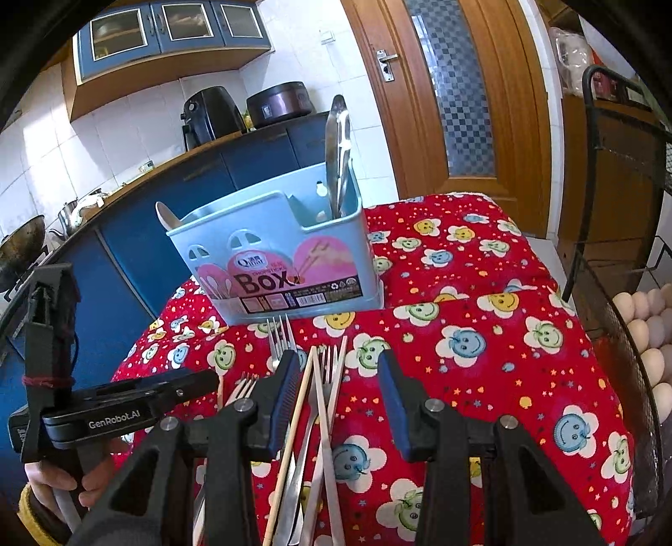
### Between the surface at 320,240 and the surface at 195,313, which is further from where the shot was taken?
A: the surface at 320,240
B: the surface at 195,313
B

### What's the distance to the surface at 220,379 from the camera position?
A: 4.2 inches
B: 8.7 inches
B

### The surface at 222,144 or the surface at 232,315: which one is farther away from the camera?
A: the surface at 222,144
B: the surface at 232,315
A

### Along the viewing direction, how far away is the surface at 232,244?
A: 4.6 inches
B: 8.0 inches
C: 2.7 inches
B

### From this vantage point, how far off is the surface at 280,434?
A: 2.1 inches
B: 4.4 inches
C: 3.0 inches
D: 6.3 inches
C

